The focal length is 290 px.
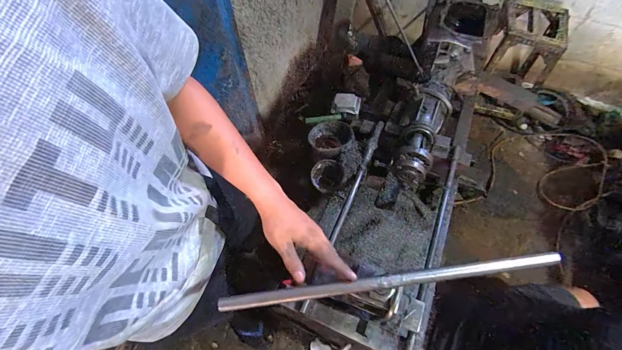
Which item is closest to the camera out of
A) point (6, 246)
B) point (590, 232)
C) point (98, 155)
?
point (6, 246)

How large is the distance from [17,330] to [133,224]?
102 mm

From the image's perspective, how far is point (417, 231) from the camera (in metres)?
1.115

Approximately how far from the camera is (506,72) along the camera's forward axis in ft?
5.186

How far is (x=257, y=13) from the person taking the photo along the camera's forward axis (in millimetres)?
1182

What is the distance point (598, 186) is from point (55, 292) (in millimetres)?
1943

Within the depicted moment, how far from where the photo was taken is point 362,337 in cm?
54.8

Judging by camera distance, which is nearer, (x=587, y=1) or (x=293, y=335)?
(x=293, y=335)

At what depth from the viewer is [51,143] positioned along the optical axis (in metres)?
0.198

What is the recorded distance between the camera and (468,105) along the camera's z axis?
5.269ft

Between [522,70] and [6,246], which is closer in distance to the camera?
[6,246]

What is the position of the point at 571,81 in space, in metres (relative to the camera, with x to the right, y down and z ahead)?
(1.415, -0.506, 1.579)

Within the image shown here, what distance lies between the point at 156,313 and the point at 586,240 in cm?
160.9

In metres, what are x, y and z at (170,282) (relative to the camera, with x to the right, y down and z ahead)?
(-0.186, 0.143, 0.384)

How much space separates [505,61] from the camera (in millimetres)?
1505

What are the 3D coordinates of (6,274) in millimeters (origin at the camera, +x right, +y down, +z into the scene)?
(-199, 65, 190)

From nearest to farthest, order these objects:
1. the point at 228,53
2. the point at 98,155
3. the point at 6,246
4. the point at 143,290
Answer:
the point at 6,246
the point at 98,155
the point at 143,290
the point at 228,53

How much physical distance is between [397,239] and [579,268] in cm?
77.6

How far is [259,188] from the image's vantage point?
16.43 inches

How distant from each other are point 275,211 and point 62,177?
25.1 cm

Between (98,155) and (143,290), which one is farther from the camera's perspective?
(143,290)

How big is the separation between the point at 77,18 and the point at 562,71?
208.2cm

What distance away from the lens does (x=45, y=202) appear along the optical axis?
199 mm
